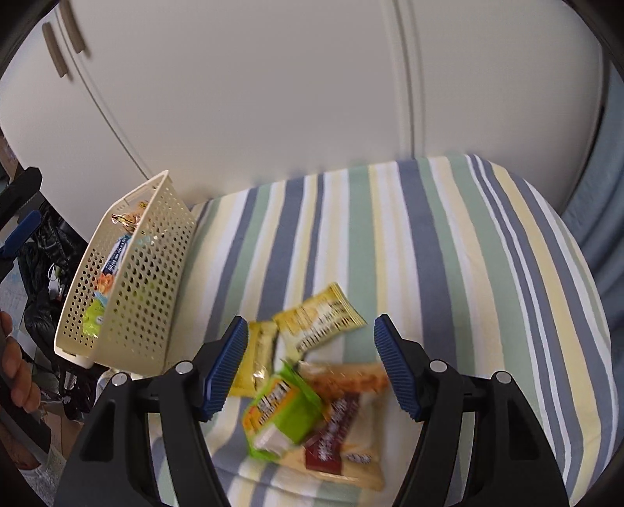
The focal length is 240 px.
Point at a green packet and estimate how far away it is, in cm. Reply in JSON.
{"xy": [287, 409], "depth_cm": 15.3}
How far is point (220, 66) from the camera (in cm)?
21.2
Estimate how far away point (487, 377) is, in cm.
14.6
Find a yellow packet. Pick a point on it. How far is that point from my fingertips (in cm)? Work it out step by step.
Where the fingertips would meet: pixel (313, 324), depth: about 12.9 cm
Yellow packet: pixel (326, 314), depth: about 21.2 cm
Ahead = object depth - fingertip depth = 21.2 - 12.9 = 8.3 cm
Right of the fingertips: about 1.2 cm
Down from the fingertips: about 1.4 cm
Total distance = sqrt(ahead^2 + right^2 + down^2) = sqrt(8.3^2 + 1.2^2 + 1.4^2) = 8.5 cm
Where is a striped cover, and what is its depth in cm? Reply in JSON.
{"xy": [453, 247], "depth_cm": 22.8}
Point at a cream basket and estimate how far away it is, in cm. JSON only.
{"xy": [131, 342], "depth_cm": 19.1}
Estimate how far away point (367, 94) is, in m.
0.244
